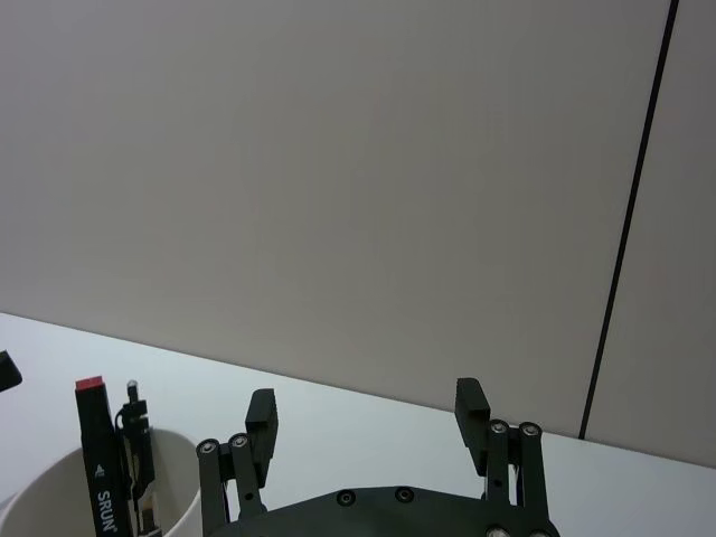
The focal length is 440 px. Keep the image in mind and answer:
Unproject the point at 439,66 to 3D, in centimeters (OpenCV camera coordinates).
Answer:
(5.6, -13.7, 29.6)

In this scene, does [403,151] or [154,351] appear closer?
[403,151]

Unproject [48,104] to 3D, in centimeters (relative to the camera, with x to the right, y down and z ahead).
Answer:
(-31.6, -16.9, 44.9)

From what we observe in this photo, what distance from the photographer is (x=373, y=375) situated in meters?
0.427

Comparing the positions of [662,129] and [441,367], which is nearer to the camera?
[662,129]

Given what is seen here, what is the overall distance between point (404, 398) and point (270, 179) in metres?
0.240

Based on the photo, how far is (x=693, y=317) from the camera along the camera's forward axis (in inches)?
11.81

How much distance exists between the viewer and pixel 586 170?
11.34 inches

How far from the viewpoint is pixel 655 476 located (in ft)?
1.122

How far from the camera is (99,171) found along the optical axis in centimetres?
45.7

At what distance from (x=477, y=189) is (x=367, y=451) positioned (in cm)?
23.8

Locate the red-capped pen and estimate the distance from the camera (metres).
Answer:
(100, 463), 0.234 metres

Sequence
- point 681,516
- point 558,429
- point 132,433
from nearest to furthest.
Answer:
point 132,433 < point 681,516 < point 558,429

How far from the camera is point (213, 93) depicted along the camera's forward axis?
1.209 ft

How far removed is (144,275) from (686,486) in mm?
539

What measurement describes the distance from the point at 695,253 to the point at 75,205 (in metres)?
0.579

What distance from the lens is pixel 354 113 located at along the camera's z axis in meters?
0.330

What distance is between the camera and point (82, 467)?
0.245 m
